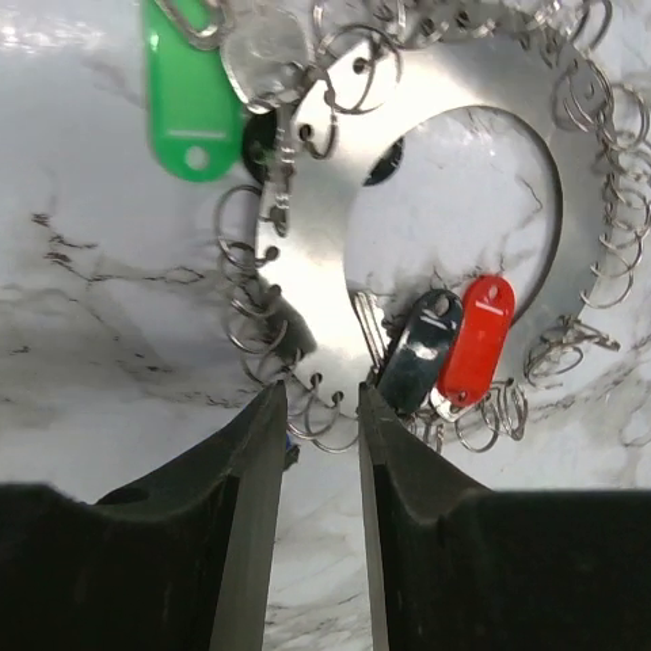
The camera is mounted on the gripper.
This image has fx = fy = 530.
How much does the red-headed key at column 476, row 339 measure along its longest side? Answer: 5.0 cm
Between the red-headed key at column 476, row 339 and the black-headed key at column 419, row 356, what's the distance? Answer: 2.5 cm
